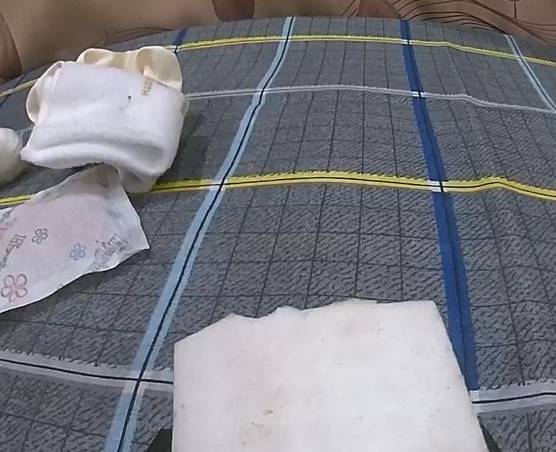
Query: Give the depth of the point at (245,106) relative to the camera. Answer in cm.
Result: 28.1 cm
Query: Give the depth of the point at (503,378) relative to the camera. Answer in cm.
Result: 11.6 cm
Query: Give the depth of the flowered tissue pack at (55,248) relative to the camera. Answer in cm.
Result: 17.4 cm
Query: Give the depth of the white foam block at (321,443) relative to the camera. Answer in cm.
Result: 8.4 cm
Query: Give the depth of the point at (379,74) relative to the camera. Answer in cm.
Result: 30.2 cm
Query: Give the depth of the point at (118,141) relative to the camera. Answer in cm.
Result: 19.4 cm
